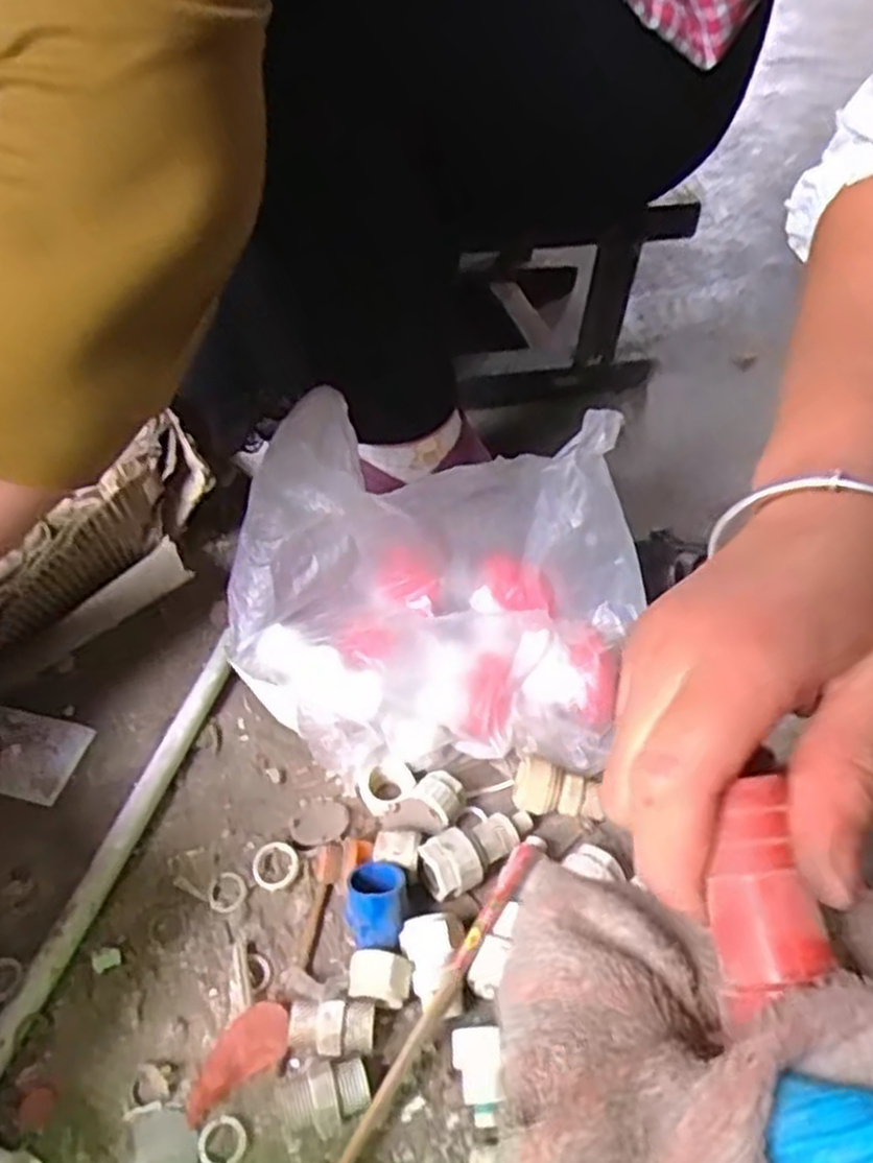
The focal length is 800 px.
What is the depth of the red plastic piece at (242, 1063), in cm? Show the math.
Edges: (186, 1101), (289, 1020)
True span ≈ 6.2 cm
Span in pixels = √((289 - 186)² + (1101 - 1020)²) = 131 px
Distance = focal length · true span / span in pixels = 800 · 6.2 / 131 = 37.9 cm
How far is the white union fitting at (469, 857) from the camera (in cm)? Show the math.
Edges: (424, 879), (532, 820)
True span ≈ 6.8 cm
Span in pixels = √((532 - 424)² + (879 - 820)²) = 123 px
Distance = focal length · true span / span in pixels = 800 · 6.8 / 123 = 44.2 cm
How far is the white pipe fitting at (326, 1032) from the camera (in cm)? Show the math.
Edges: (288, 1029), (374, 1029)
True span ≈ 4.1 cm
Span in pixels = 374 - 288 = 86 px
Distance = focal length · true span / span in pixels = 800 · 4.1 / 86 = 38.1 cm
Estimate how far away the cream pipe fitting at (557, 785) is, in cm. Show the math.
Edges: (512, 787), (599, 795)
True span ≈ 5.1 cm
Span in pixels = √((599 - 512)² + (795 - 787)²) = 87 px
Distance = focal length · true span / span in pixels = 800 · 5.1 / 87 = 46.9 cm
